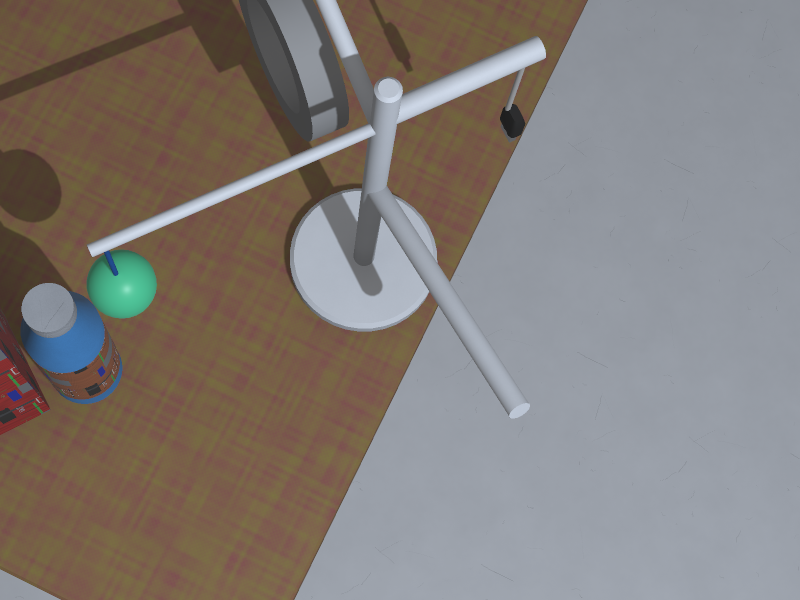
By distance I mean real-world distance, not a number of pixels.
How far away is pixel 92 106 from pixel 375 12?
223mm

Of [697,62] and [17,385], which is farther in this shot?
[697,62]

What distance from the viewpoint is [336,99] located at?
31.57 inches

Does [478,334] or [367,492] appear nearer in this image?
[478,334]

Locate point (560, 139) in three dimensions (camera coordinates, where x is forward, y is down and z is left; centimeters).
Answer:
(190.7, -22.2, -22.2)

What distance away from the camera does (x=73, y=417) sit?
0.943 meters

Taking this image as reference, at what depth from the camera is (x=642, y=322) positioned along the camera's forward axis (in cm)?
184.0

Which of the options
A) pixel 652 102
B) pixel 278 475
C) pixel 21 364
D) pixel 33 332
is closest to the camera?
pixel 33 332

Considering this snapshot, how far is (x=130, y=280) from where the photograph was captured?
0.770m

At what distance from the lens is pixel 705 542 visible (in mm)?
1763

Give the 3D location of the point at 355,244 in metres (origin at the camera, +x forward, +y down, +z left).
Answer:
(0.946, -0.038, 0.031)

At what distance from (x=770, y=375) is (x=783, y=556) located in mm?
238

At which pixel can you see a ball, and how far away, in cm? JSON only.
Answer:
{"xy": [123, 286], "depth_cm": 76.8}

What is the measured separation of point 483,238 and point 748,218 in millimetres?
369

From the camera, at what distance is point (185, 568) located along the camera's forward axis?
920 mm

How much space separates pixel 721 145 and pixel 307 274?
43.30 inches

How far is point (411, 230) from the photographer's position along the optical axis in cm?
81.5

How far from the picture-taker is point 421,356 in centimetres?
180.5

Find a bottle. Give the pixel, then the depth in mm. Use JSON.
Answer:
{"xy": [70, 343], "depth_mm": 828}
